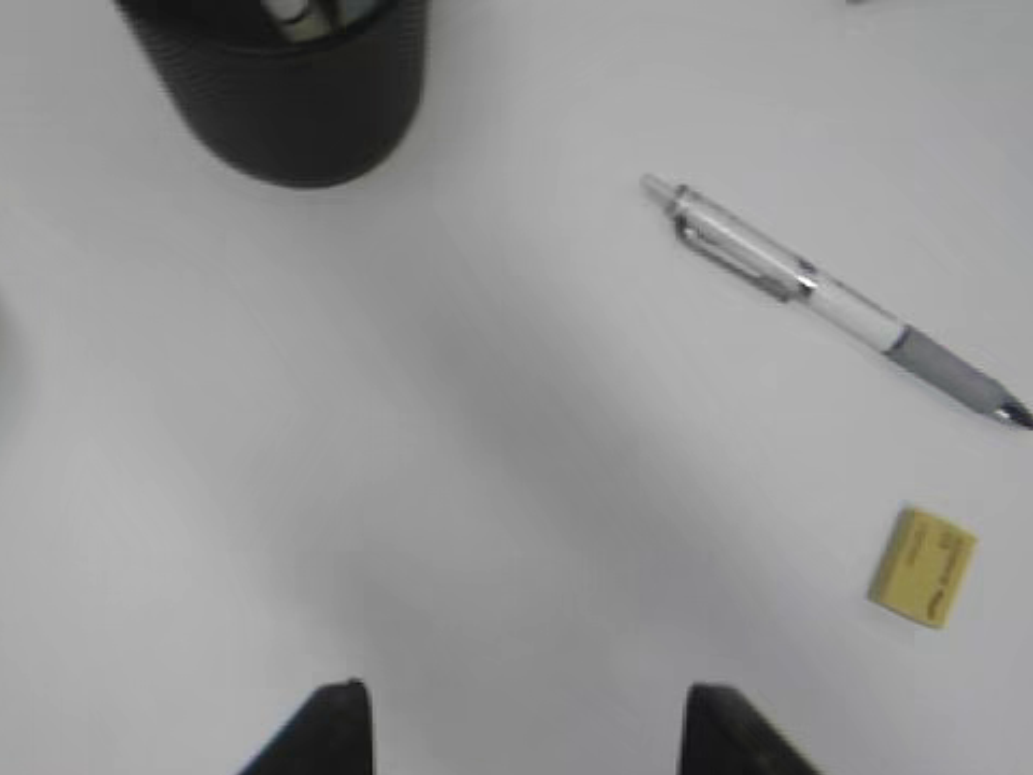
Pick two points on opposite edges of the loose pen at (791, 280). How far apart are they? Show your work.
True size ≈ 14.5 cm
Edge pixels: (646, 189), (1028, 430)
Size in pixels = √((1028 - 646)² + (430 - 189)²) = 452 px
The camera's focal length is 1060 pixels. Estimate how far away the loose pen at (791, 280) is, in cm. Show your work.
Distance = focal length · true size / size in pixels = 1060 · 14.5 / 452 = 34.0 cm
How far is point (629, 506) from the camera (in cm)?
32.8
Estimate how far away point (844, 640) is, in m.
0.336
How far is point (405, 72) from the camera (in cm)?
28.2
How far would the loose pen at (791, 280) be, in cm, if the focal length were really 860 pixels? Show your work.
Distance = focal length · true size / size in pixels = 860 · 14.5 / 452 = 27.6 cm
